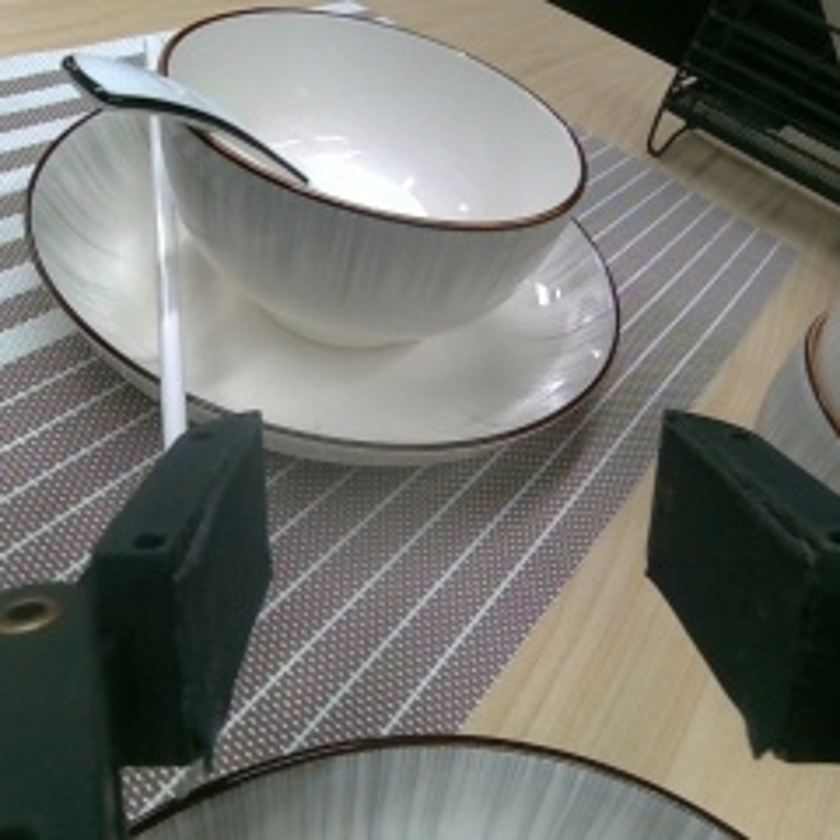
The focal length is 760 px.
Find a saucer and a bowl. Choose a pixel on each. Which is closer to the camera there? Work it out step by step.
Saucer: at (428, 400), depth ≈ 22.7 cm
Bowl: at (379, 253), depth ≈ 17.1 cm
Compare the depths: 17.1 < 22.7
Closer to the camera: bowl
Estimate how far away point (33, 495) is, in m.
0.182
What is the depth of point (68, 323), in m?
0.222
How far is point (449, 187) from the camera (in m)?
0.246
